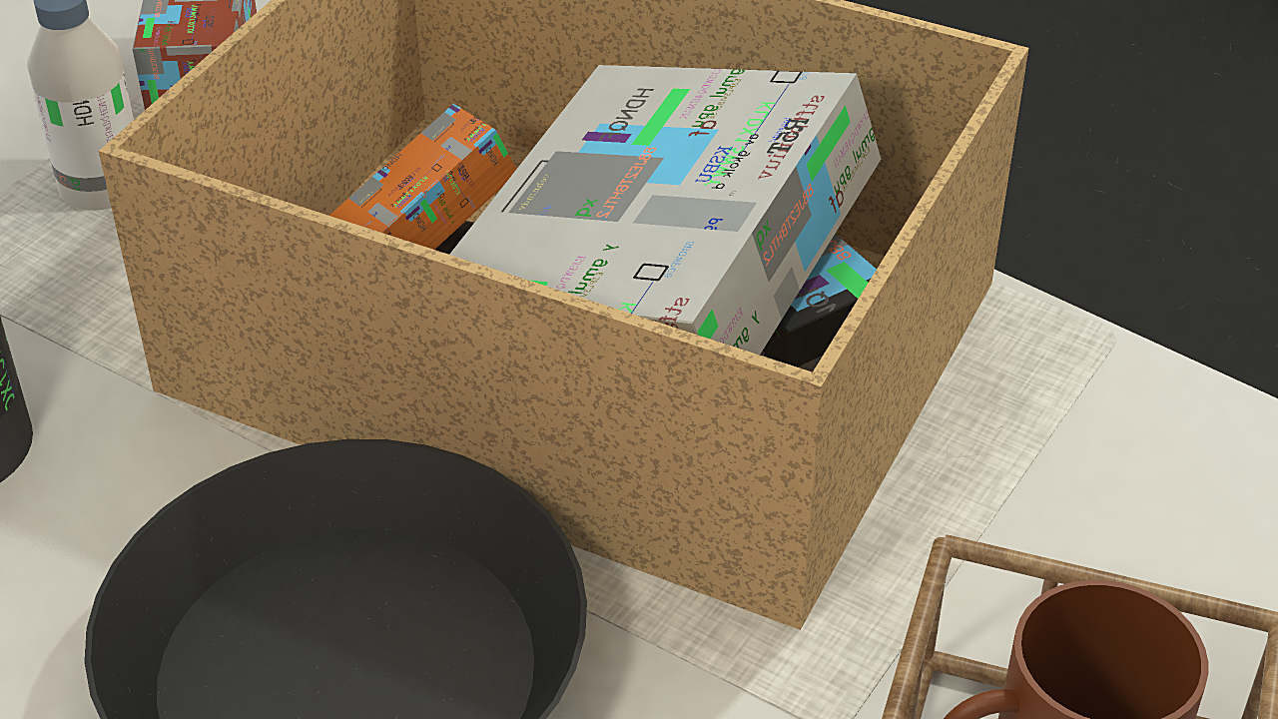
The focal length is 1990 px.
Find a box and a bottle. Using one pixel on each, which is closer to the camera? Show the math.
Box: pixel (685, 195), depth ≈ 104.2 cm
Bottle: pixel (77, 98), depth ≈ 120.3 cm
Comparison: 104.2 < 120.3
Closer: box
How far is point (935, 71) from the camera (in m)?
1.121
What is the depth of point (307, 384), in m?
1.069
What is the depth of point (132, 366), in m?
1.154
